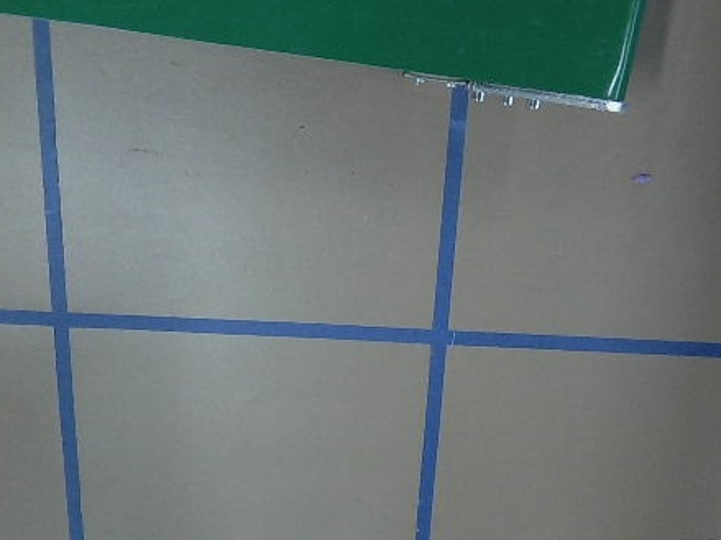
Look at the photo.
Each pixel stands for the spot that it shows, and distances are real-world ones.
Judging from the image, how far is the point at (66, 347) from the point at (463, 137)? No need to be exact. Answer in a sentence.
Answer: The Euclidean distance from the point at (66, 347) to the point at (463, 137) measures 29 cm.
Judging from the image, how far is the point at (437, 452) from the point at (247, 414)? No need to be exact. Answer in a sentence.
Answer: The Euclidean distance from the point at (437, 452) to the point at (247, 414) measures 13 cm.
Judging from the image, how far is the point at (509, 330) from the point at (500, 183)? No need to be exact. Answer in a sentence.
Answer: The Euclidean distance from the point at (509, 330) to the point at (500, 183) measures 10 cm.
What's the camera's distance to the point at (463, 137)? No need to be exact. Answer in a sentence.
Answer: By my estimate, the point at (463, 137) is 45 cm from the camera.
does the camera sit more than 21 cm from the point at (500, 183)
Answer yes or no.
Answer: Yes
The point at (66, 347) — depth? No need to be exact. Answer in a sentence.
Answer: By my estimate, the point at (66, 347) is 50 cm from the camera.
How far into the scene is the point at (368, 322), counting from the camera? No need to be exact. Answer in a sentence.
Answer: By my estimate, the point at (368, 322) is 49 cm from the camera.
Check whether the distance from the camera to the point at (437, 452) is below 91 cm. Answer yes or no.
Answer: Yes
